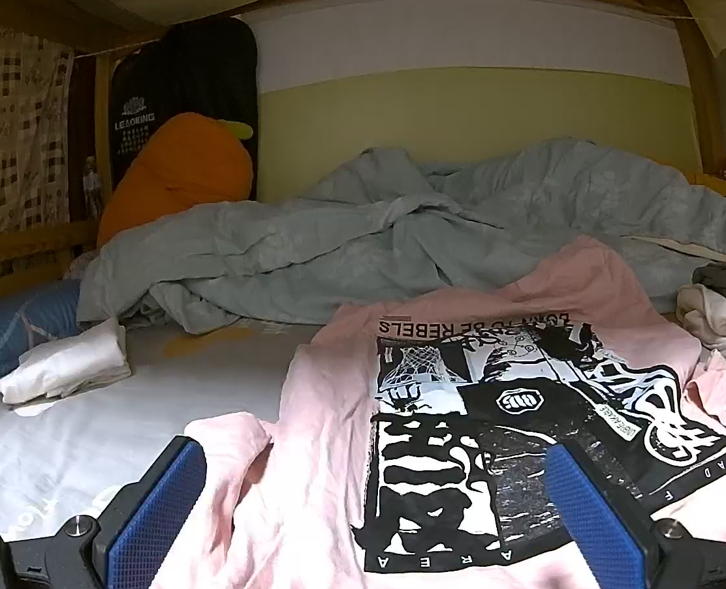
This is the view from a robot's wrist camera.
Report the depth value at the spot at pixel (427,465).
0.232 metres from the camera.

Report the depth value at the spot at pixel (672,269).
0.459 metres from the camera.

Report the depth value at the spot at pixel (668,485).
0.149 metres from the camera.

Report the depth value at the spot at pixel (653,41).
0.891 metres from the camera.

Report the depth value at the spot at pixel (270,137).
1.098 metres from the camera.

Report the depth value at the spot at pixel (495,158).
0.944 metres from the camera.

